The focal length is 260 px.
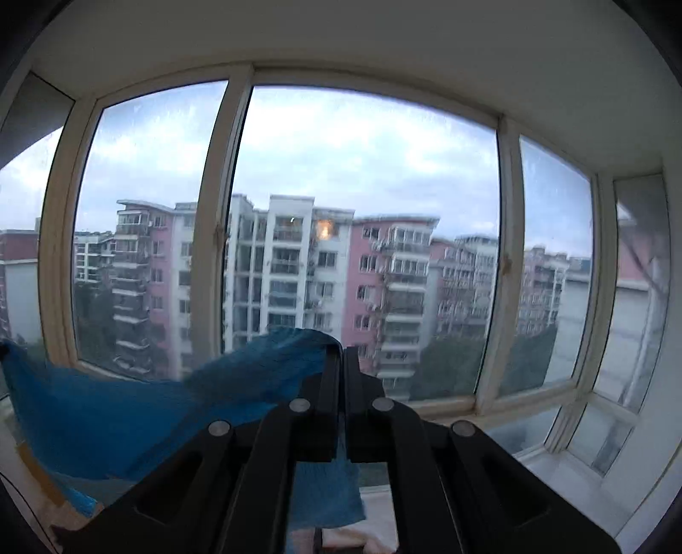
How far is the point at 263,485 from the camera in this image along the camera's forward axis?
0.046 m

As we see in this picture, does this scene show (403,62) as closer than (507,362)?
Yes

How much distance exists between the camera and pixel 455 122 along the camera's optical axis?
0.650 meters

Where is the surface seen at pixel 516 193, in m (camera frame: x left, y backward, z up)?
(-0.541, -0.650, 0.282)

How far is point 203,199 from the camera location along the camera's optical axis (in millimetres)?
562

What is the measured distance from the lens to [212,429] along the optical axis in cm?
6.4

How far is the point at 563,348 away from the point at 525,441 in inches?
19.77

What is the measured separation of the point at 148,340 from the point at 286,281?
494mm

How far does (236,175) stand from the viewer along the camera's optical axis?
610mm

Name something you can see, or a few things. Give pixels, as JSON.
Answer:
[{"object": "white sill", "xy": [567, 464]}, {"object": "large bay window", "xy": [362, 212]}]

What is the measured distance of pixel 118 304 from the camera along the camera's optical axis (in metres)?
0.613

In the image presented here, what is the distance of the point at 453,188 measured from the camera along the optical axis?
67.3 centimetres

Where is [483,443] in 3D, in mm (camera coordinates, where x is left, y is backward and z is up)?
(-40, -57, -46)

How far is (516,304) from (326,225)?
2.043 ft

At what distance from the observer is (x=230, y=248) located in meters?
0.634

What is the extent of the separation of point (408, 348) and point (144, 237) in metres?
0.843
